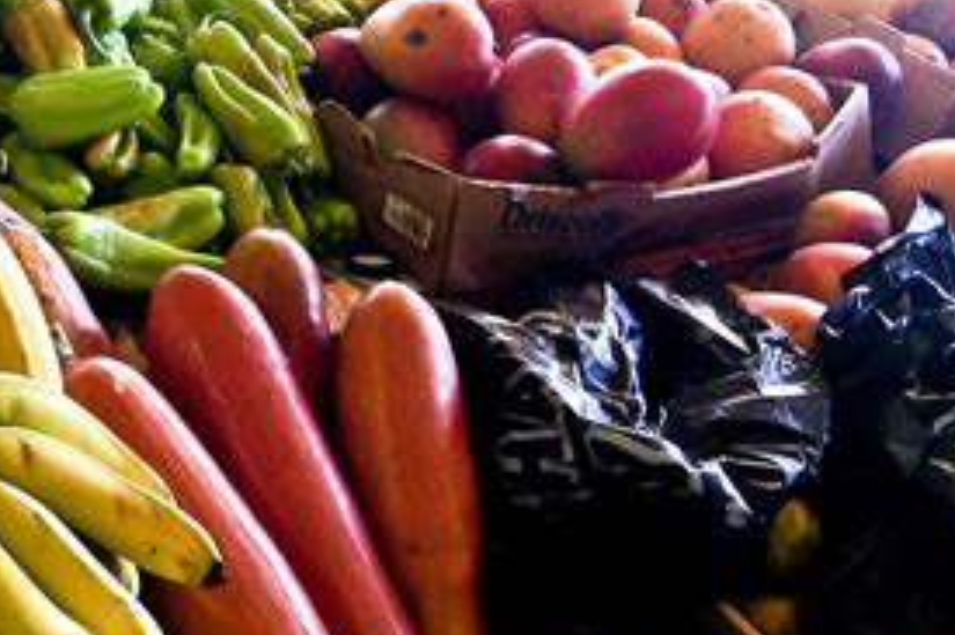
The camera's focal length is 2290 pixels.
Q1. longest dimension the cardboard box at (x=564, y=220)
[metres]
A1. 0.35 metres.

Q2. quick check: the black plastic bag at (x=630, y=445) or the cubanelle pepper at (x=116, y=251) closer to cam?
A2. The black plastic bag.

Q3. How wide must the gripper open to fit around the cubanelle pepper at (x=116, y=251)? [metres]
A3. 0.04 metres.

